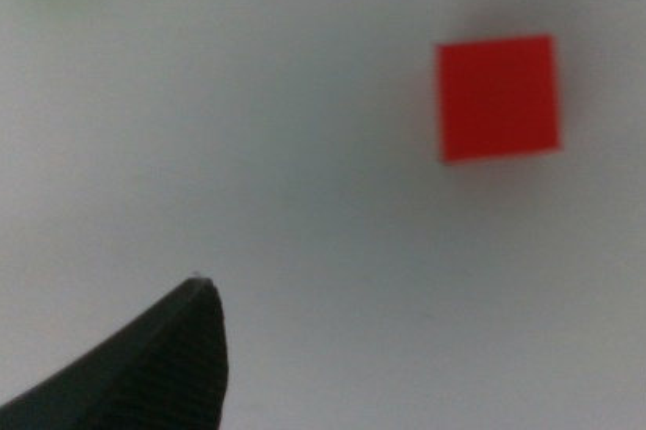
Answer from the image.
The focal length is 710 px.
- left or right: gripper position relative to the red cube at pixel x=497, y=83 in the image?
(a) left
(b) right
- (a) left
- Does moving the gripper forward 13 in result in the fingertips passing the red cube at pixel x=497, y=83?
(a) Yes
(b) No
- (a) Yes
